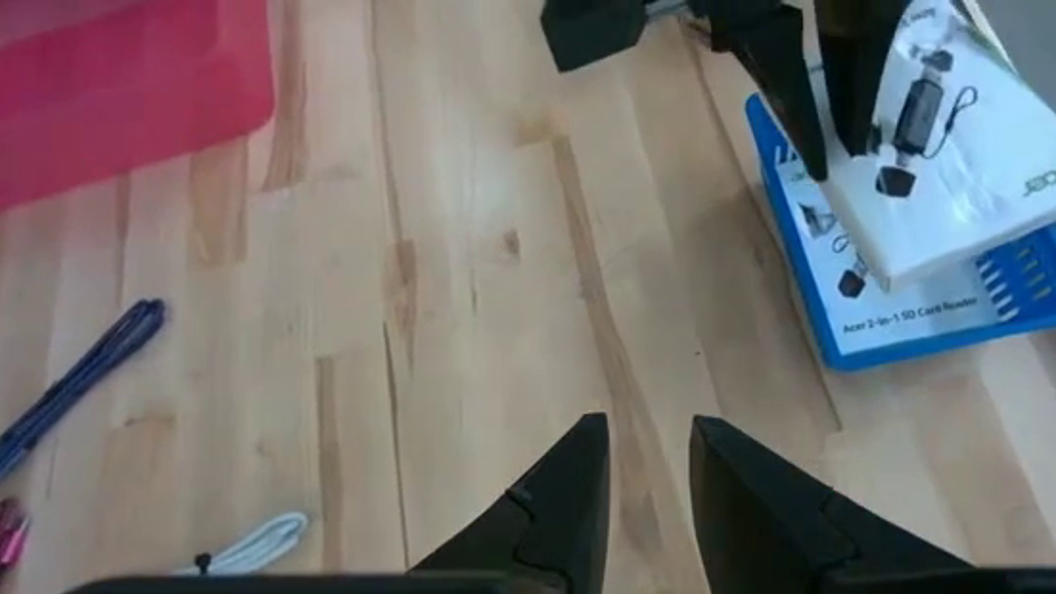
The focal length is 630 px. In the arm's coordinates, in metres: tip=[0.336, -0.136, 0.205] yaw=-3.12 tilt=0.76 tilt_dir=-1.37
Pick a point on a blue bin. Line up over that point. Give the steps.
Blue bin: pixel (1032, 276)
Going straight down, the gripper lands at: (693, 543)
Offset right in the picture: about 0.162 m
Offset up in the picture: about 0.114 m
Picture right, in the arm's axes = (cos(yaw), sin(yaw)) = (cos(-3.12), sin(-3.12)) = (-1.000, -0.022)
Picture up, in the arm's axes = (-sin(yaw), cos(yaw)) = (0.022, -1.000)
Move = offset right * picture right + offset up * picture up = 0.162 * (-1.000, -0.022) + 0.114 * (0.022, -1.000) = (-0.159, -0.118) m
New position = tip + move = (0.336, -0.136) + (-0.159, -0.118) = (0.177, -0.254) m
Distance to move = sqrt((-0.159)^2 + (-0.118)^2) = 0.198 m
Lined up before moving (within 0.02 m)? 0.198 >= 0.02, so no
